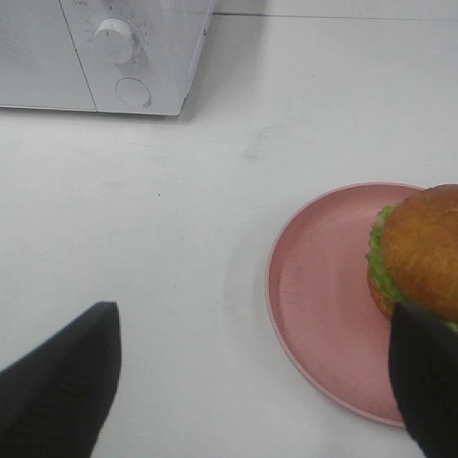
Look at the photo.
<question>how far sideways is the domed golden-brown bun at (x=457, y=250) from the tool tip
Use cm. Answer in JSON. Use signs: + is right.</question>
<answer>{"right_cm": 12.9}</answer>
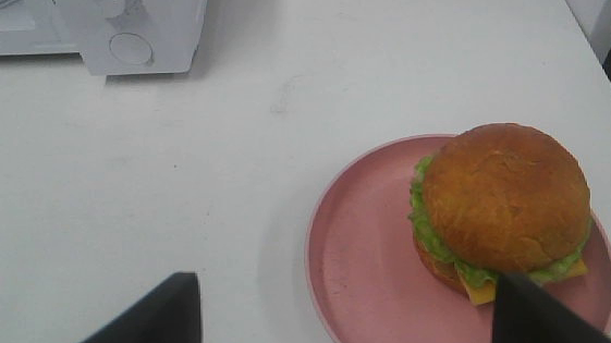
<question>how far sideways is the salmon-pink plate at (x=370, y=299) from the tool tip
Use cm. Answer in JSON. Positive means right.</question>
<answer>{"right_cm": 1.9}</answer>
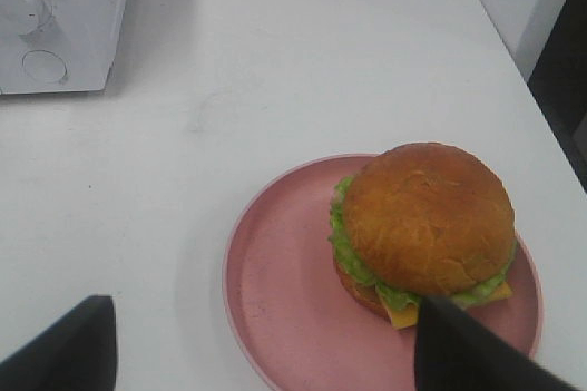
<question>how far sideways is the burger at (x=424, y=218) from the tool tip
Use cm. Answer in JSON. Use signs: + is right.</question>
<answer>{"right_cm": 8.9}</answer>
